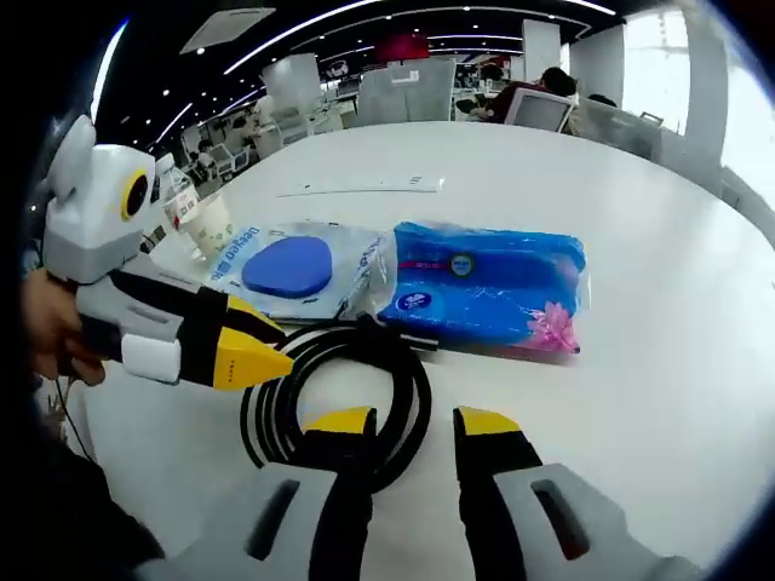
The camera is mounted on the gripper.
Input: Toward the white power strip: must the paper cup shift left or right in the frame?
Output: right
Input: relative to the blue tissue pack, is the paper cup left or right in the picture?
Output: left
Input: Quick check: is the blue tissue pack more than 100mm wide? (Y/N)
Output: N
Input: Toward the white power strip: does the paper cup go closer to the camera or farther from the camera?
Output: farther
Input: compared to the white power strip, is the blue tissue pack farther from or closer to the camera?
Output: closer
